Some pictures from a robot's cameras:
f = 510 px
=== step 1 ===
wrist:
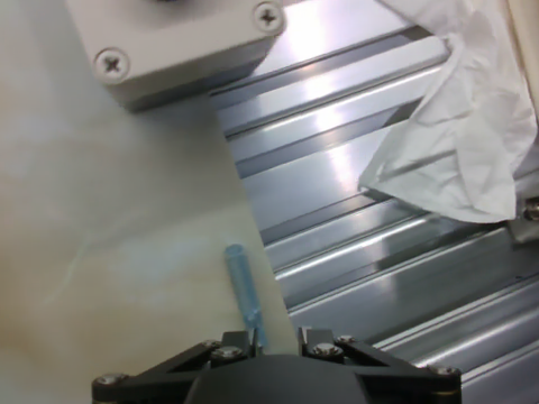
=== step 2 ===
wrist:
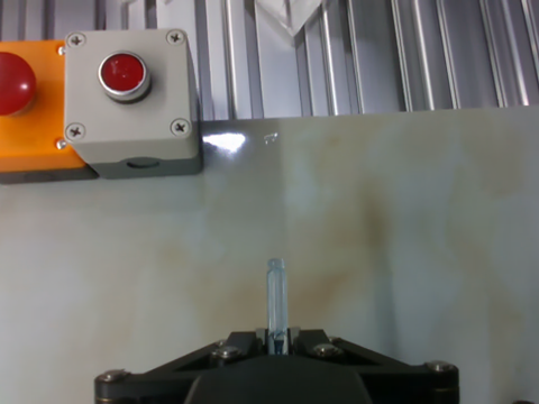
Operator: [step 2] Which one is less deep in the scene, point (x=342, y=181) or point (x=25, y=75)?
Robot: point (x=25, y=75)
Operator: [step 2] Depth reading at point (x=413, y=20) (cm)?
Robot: 42.7 cm
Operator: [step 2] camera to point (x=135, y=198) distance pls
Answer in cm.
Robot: 38.0 cm
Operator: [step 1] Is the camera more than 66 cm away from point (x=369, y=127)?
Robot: no
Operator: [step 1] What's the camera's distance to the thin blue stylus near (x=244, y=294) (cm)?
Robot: 27.1 cm
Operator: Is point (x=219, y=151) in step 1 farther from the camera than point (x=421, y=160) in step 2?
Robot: no
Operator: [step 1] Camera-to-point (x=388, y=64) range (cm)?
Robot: 28.5 cm
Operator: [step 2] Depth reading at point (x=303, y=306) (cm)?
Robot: 37.0 cm
